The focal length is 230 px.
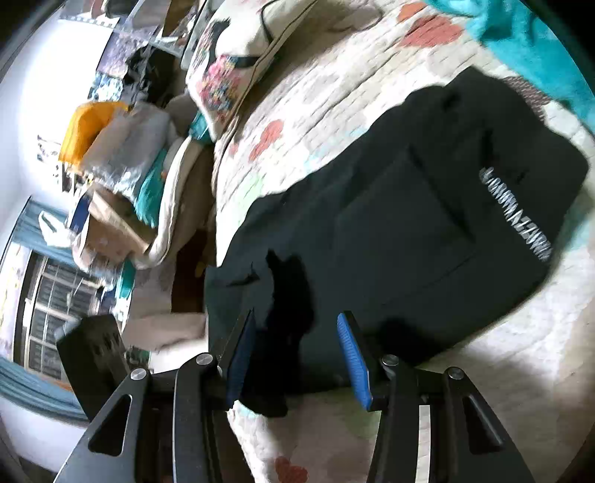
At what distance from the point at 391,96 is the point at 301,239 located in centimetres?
18.7

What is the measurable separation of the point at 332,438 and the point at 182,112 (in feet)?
3.305

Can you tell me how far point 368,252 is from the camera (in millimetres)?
152

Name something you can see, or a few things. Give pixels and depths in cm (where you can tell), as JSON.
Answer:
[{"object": "patterned pillow", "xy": [226, 74], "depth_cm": 32.1}, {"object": "yellow bag", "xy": [86, 130]}, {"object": "barred window", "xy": [48, 300]}, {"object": "cream cushion", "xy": [175, 208], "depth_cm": 58.8}]

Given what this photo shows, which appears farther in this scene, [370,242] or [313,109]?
[313,109]

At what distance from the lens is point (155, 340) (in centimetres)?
142.9

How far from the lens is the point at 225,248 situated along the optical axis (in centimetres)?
36.9

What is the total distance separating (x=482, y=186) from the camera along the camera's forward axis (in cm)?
8.5

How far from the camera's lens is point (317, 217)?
0.650 feet

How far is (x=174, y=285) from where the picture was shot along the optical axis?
3.844ft

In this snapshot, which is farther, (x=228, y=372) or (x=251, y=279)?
(x=251, y=279)

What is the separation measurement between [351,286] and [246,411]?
0.200 m

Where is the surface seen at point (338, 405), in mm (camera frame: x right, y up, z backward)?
(34, -116, -147)

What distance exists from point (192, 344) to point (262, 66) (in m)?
1.427

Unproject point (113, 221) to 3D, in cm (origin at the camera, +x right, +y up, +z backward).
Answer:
(-70.6, 13.5, -68.3)

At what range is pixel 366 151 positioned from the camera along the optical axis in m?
0.154

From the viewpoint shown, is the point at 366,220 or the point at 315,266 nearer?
the point at 366,220

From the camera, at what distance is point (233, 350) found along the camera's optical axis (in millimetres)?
85
